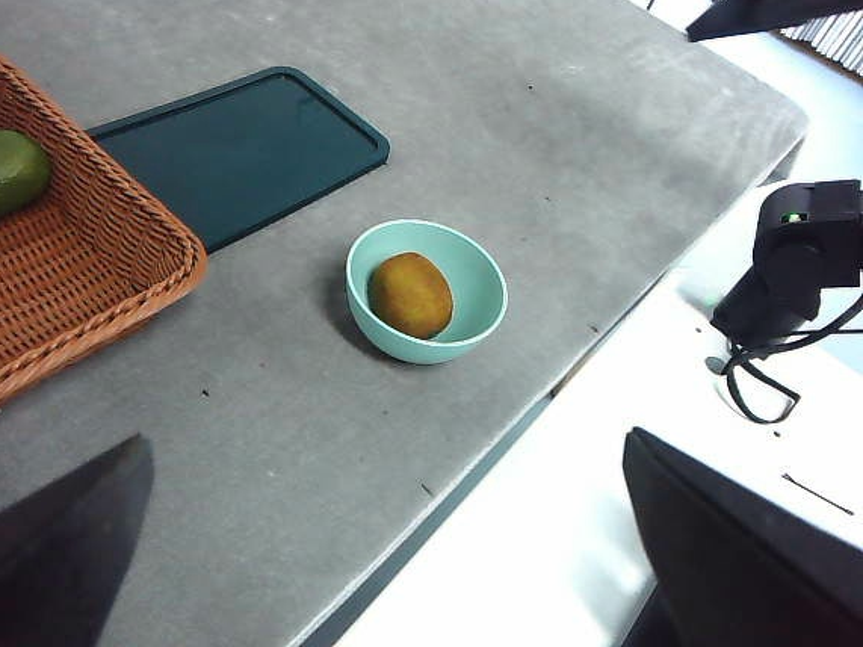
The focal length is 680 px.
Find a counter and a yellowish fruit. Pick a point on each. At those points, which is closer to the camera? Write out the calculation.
Counter: at (546, 120), depth: about 77.7 cm
Yellowish fruit: at (410, 295), depth: about 49.6 cm
Comparison: 49.6 < 77.7
Closer: yellowish fruit
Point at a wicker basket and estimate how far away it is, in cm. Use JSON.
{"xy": [34, 283], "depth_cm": 46.8}
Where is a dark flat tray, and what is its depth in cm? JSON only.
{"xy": [239, 150], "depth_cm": 61.7}
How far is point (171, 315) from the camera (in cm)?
48.9
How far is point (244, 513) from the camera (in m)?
0.41
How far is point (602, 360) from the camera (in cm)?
55.7
